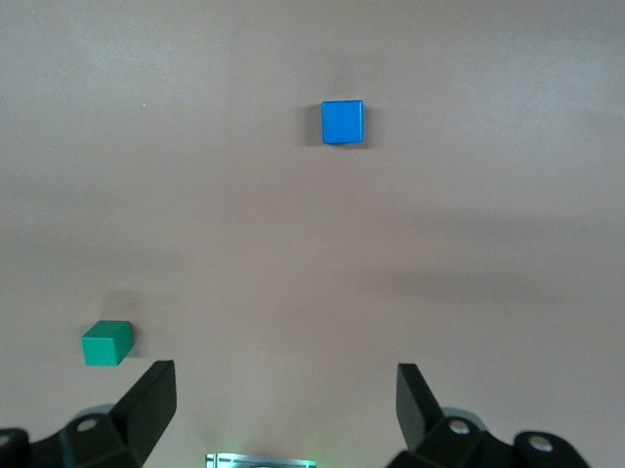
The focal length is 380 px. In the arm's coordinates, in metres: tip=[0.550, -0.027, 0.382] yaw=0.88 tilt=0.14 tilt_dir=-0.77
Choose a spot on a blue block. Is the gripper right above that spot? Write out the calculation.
Blue block: pixel (342, 121)
Going straight down, the gripper lands at: (307, 207)
Offset right in the image ≈ 0.043 m
Offset up in the image ≈ 0.116 m
Image right, in the arm's axes = (cos(yaw), sin(yaw)) = (cos(0.88), sin(0.88)) = (0.637, 0.771)
Image up, in the arm's axes = (-sin(yaw), cos(yaw)) = (-0.771, 0.637)
Move = offset right * image right + offset up * image up = 0.043 * (0.637, 0.771) + 0.116 * (-0.771, 0.637) = (-0.062, 0.107) m
Target = tip + move = (0.550, -0.027) + (-0.062, 0.107) = (0.488, 0.080) m
Length of the move = sqrt((-0.062)^2 + 0.107^2) = 0.124 m
Lined up (within 0.02 m)? 0.124 >= 0.02, so no
